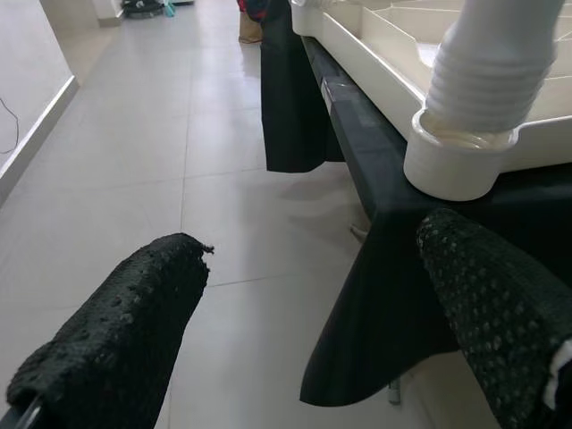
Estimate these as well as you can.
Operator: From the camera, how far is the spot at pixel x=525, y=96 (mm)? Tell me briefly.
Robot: 181 mm, roughly.
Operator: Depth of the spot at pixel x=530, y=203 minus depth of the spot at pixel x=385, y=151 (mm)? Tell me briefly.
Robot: -55 mm.
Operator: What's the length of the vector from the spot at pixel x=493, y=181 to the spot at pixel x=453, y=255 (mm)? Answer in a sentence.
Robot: They're about 166 mm apart.
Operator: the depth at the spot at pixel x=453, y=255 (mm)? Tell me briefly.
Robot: Somewhere near 84 mm.
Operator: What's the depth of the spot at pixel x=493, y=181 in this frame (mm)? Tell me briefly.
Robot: 222 mm or so.
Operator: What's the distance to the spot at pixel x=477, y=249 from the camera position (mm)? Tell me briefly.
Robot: Depth: 78 mm.
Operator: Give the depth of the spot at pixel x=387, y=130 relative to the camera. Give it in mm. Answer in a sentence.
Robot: I'd say 302 mm.
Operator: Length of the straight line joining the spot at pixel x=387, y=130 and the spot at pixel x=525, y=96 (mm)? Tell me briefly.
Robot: Around 127 mm, point to point.
